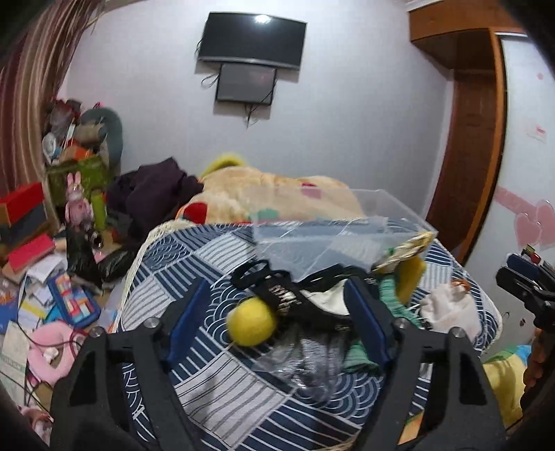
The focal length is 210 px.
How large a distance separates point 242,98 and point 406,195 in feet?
6.132

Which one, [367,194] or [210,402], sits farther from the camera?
[367,194]

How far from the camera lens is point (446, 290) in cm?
19.3

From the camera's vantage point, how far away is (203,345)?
0.570ft

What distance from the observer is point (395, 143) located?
5.560 feet

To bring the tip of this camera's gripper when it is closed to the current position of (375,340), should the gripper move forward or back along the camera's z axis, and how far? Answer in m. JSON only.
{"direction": "back", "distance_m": 0.060}

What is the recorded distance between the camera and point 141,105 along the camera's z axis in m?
1.185

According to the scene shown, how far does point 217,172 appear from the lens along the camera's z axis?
0.870m

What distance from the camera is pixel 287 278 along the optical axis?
0.188m

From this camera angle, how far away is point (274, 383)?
14.8cm

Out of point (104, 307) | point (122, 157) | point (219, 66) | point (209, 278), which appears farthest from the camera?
point (122, 157)

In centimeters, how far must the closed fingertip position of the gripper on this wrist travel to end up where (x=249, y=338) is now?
7.5

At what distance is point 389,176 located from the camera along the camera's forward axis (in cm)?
185.2

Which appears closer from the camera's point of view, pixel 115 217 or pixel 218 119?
pixel 115 217

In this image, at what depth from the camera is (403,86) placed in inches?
56.45

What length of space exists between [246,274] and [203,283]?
0.109 meters

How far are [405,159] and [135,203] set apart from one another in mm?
2202

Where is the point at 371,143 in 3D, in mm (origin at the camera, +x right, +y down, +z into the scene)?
(831, -717, 1666)

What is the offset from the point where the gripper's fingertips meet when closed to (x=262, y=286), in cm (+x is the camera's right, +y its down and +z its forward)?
(-1.3, 2.0, 5.2)

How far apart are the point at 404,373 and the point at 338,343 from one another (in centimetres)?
13.3

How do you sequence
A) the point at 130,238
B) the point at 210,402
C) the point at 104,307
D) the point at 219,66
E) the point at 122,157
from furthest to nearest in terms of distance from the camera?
the point at 122,157 > the point at 219,66 > the point at 130,238 > the point at 104,307 > the point at 210,402

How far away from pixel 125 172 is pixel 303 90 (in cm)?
156.8

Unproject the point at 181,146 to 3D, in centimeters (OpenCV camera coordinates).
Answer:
(-72.4, -58.9, 141.8)

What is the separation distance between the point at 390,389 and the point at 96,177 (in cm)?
168.5

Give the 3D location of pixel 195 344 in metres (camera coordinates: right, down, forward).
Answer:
(-0.080, 0.117, 0.173)

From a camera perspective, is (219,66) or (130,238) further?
(219,66)

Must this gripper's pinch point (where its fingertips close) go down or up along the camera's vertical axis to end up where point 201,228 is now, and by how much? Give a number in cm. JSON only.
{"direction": "up", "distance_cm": 2.9}
